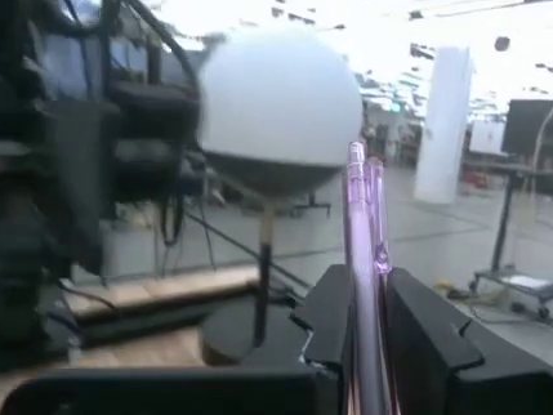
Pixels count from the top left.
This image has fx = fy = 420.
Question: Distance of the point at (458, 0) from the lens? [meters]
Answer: Around 3.985 m

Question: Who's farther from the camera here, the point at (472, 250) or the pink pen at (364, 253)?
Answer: The point at (472, 250)

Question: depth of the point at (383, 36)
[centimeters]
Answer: Around 442.2 cm

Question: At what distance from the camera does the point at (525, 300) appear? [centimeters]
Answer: Around 288.6 cm

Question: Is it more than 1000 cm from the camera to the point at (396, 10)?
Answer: No

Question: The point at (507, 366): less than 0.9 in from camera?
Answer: No

